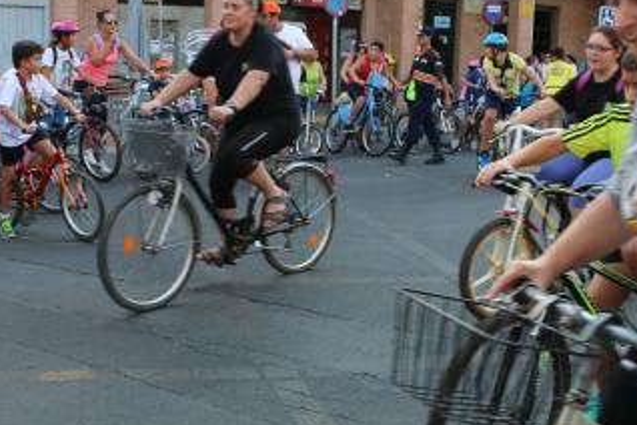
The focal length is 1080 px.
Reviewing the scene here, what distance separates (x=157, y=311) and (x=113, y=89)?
10.4 meters

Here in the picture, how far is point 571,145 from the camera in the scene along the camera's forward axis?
5.19 m

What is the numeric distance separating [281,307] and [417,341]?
487cm

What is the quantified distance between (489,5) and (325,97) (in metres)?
5.51

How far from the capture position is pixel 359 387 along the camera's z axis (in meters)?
5.32

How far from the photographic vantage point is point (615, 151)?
501cm

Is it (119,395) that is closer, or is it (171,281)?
(119,395)

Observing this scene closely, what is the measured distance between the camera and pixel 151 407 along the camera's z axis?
497 centimetres

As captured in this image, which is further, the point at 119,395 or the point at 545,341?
the point at 119,395

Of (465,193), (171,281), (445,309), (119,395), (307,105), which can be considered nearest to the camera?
(445,309)

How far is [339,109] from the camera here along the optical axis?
17.7 m

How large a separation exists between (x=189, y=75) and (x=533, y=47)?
2838 cm

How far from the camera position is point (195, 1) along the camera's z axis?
2840cm

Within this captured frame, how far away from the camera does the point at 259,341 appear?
6116 millimetres

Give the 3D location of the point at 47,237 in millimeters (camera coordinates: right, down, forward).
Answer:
(-2318, 218, 9400)

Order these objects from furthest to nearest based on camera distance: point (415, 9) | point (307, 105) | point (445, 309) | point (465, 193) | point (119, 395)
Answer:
point (415, 9), point (307, 105), point (465, 193), point (119, 395), point (445, 309)

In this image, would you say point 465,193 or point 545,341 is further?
point 465,193

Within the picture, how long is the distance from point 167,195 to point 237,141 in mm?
622

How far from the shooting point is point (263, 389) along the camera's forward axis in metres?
5.25

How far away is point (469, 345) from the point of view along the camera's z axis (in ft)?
6.63

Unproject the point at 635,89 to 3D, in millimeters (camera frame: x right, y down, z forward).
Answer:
(1437, -558, 4869)

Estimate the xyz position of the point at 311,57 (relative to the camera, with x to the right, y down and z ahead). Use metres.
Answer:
(-0.08, -1.87, 13.17)

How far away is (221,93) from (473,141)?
12852 mm
